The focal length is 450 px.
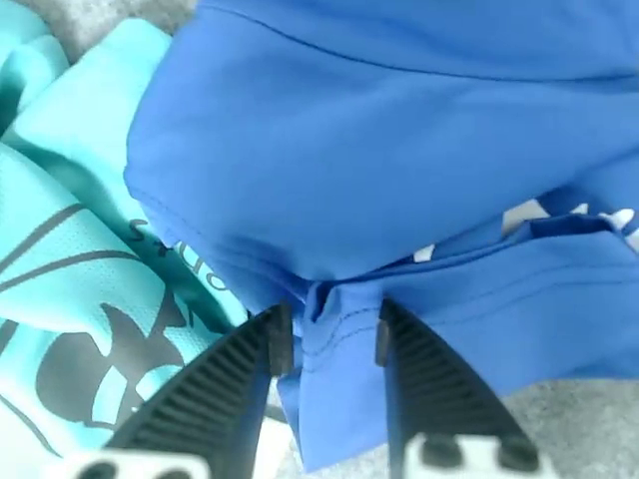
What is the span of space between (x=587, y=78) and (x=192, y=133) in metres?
0.115

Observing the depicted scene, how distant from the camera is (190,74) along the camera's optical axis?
4.85 inches

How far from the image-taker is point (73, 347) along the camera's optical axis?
14.6 cm

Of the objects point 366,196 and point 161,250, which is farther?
point 161,250

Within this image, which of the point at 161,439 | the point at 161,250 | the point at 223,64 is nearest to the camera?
the point at 161,439

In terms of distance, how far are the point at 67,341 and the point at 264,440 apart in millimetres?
94

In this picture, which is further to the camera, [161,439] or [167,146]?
[167,146]

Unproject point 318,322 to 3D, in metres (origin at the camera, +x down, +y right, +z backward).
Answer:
(0.025, 0.000, -0.139)

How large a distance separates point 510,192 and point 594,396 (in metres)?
0.119

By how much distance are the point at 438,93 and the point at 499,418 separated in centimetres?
8.9

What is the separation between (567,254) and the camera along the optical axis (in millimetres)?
137

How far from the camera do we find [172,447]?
0.080 m

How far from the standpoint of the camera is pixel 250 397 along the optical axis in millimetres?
98

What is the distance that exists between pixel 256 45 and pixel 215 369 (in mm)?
86

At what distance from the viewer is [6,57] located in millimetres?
129

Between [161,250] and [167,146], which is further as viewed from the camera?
[161,250]

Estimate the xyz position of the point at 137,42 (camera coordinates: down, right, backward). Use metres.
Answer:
(-0.057, -0.051, -0.128)

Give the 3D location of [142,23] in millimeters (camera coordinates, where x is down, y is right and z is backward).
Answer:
(-62, -50, -129)

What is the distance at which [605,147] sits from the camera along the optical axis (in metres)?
0.130

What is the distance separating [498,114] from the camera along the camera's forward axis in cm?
13.0

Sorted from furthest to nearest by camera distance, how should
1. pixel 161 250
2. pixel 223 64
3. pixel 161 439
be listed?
pixel 161 250
pixel 223 64
pixel 161 439

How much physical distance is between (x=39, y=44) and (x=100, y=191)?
0.045 m

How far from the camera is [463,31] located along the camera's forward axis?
5.05 inches
